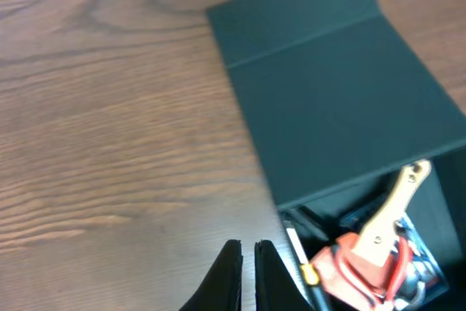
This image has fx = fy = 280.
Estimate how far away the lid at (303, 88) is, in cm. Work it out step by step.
Real size ≈ 19.5 cm
Edges: (242, 110), (411, 50)
Size in the image = sqrt((411 - 242)^2 + (110 - 50)^2) = 179 px
Distance = focal length * real size / size in the image = 280 * 19.5 / 179 = 30.5 cm
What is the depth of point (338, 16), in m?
0.341
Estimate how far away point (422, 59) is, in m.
0.340
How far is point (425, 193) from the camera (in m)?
0.337
